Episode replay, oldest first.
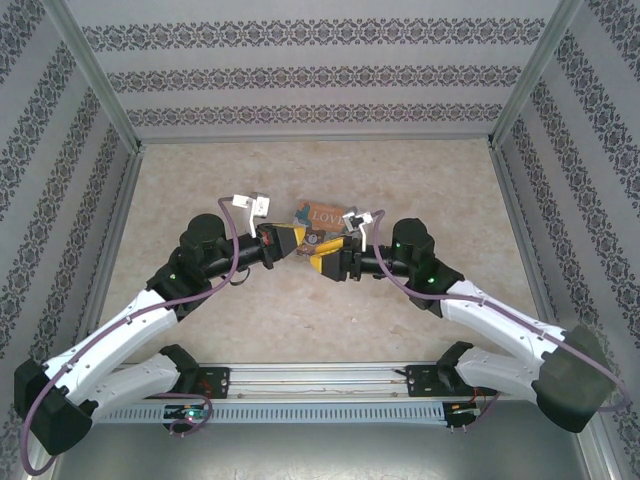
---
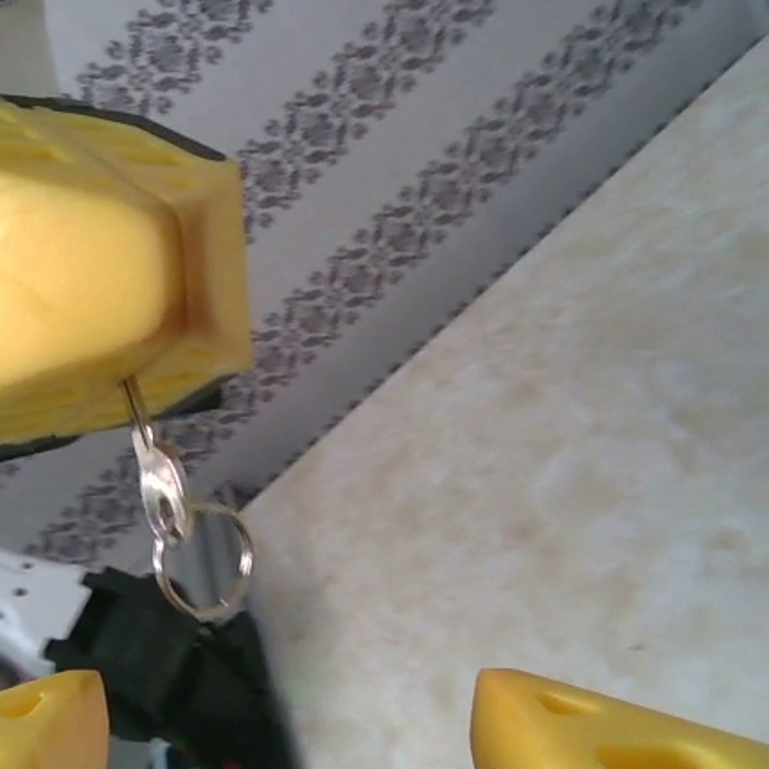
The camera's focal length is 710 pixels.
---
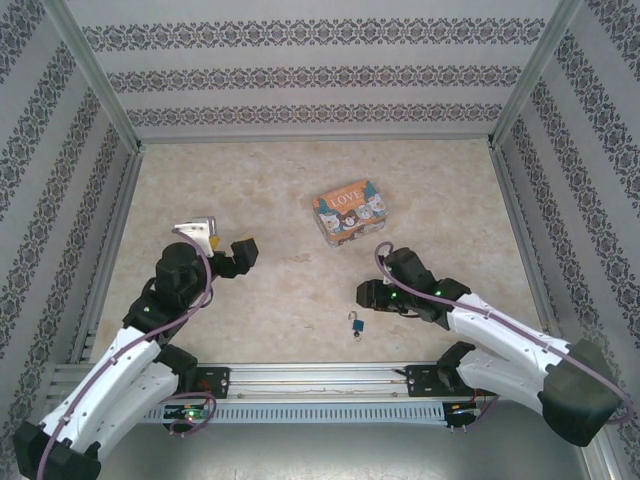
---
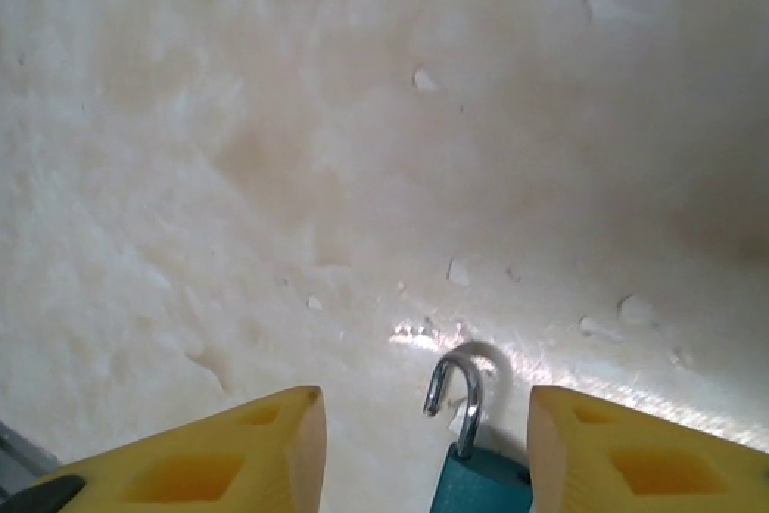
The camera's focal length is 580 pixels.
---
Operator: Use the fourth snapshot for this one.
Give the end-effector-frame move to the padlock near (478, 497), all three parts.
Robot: Right: 14 mm, down: 62 mm, forward: 31 mm
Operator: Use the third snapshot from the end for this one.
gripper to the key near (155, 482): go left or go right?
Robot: Left
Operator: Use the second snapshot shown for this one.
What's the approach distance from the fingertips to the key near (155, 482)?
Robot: 15 mm
